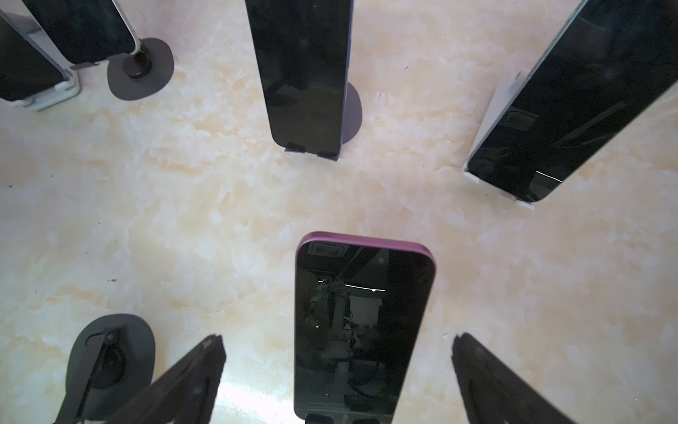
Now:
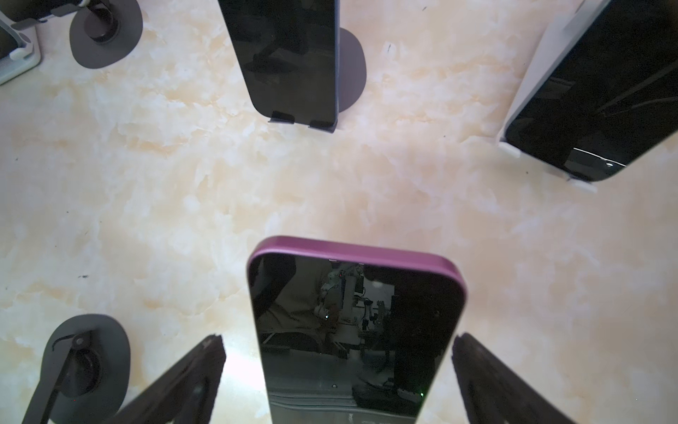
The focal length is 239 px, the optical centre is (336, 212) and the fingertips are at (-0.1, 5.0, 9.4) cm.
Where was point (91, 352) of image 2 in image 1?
[118, 347]
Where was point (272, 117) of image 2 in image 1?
[286, 147]
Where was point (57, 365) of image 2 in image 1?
[91, 358]
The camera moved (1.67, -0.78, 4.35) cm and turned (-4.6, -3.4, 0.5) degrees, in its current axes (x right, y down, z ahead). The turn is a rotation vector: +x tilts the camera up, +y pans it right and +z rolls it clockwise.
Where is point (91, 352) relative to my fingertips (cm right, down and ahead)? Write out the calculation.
Match in image 1: (118, 347)
Lens distortion: small
Without the rotation = (118, 347) rotated by (4.6, 3.4, -0.5) degrees = (151, 319)
Shift in x = 151 - 91 = 60 px
Pixels from centre = 151 - 336 = -185 px
Depth = (focal length * move right - pixels from centre * move ahead) / shift = (239 * 1.67 - (-185) * 4.35) / 60 = (399.13 - (-804.75)) / 60 = 1203.88 / 60 = 20.1 cm
Right of the camera: about -20.8 cm
Down from the camera: about 11.1 cm
Offset = (right, down, depth) - fingertips = (-20.8, 11.1, 20.1) - (-0.1, 5.0, 9.4) = (-20.7, 6.1, 10.7) cm
If I closed now, would that point be between the fingertips? no
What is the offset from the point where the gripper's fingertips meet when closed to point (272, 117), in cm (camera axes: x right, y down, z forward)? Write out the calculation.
Match in image 1: (286, 147)
Lens distortion: small
Without the rotation = (286, 147) rotated by (4.6, 3.4, -0.5) degrees = (299, 127)
Shift in x = 299 - 272 = 27 px
Pixels from centre = 299 - 336 = -37 px
Depth = (focal length * move right - pixels from centre * move ahead) / shift = (239 * 1.67 - (-37) * 4.35) / 27 = (399.13 - (-160.95)) / 27 = 560.08 / 27 = 20.7 cm
Right of the camera: about -5.6 cm
Down from the camera: about -7.7 cm
Offset = (right, down, depth) - fingertips = (-5.6, -7.7, 20.7) - (-0.1, 5.0, 9.4) = (-5.5, -12.7, 11.3) cm
If I closed now, would that point be between the fingertips? no
